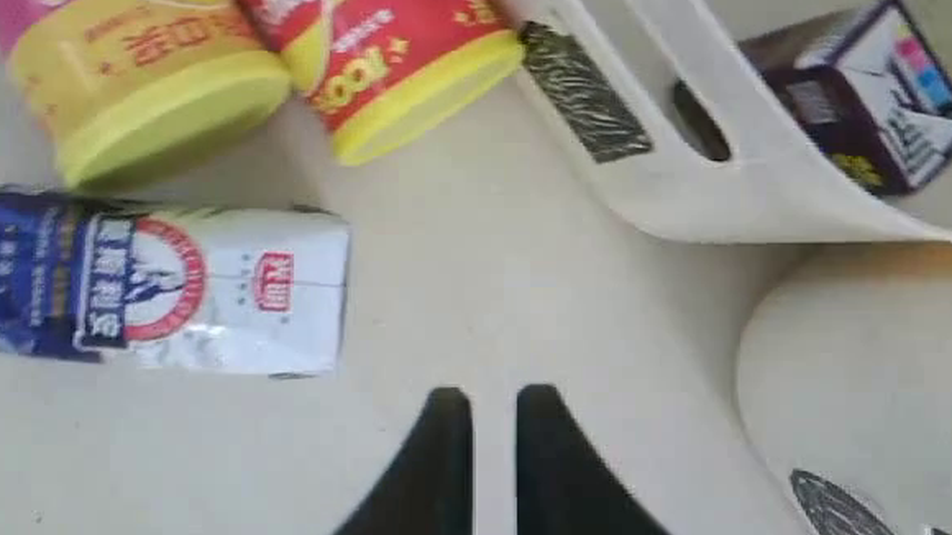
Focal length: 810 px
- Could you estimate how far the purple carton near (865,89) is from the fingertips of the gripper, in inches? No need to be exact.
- Looks like 7 inches.
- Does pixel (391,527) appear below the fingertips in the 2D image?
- Yes.
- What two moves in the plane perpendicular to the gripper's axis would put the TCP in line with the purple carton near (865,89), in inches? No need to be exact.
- You'd move 4 inches right and 1 inch up.
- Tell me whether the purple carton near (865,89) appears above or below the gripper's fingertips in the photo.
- In the photo, the purple carton near (865,89) is above the gripper's fingertips.
